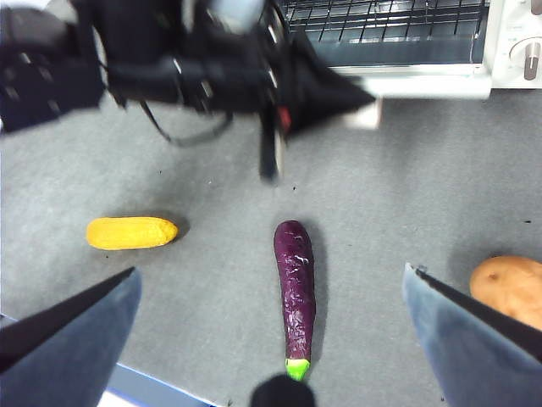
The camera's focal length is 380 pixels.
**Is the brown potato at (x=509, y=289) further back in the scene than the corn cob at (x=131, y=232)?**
No.

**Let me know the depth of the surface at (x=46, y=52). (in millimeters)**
The camera is 222 millimeters from the surface at (x=46, y=52).

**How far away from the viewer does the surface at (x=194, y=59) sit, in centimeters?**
Depth: 24.9 centimeters.

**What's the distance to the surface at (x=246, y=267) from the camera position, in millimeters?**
About 450 millimeters.

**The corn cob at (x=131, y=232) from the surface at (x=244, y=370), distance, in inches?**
It's about 16.7 inches.

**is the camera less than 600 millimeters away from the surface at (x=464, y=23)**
Yes.

